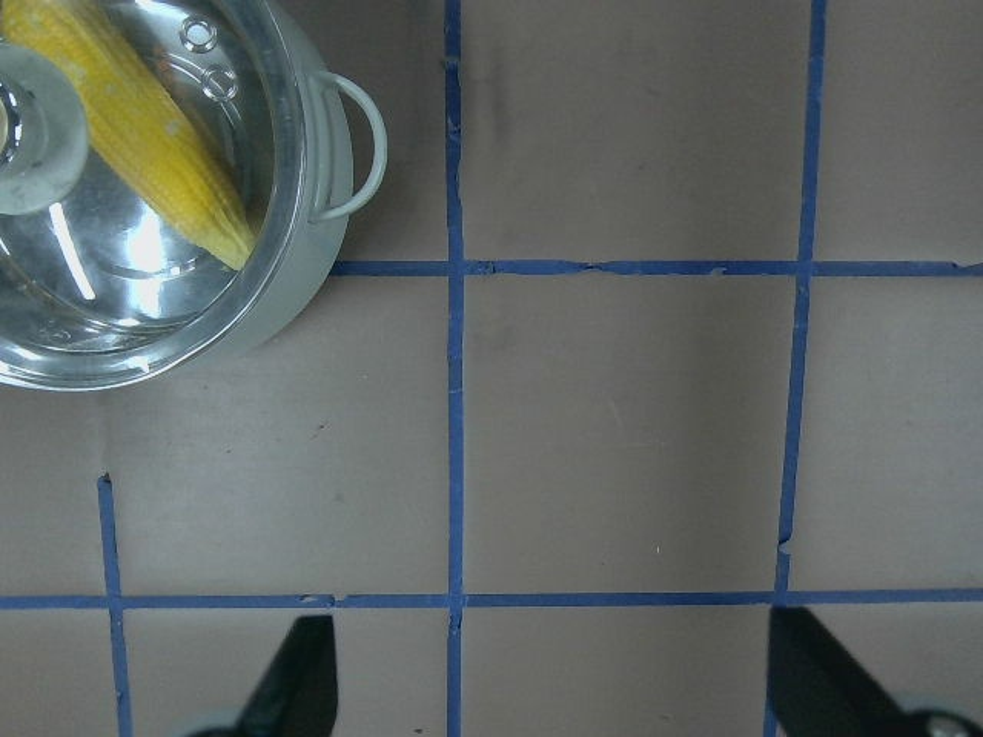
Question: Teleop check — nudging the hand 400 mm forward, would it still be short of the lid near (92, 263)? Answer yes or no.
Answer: no

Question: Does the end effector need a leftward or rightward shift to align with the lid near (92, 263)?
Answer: left

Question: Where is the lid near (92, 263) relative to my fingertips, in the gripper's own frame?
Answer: left by 255 mm, up by 91 mm, forward by 281 mm

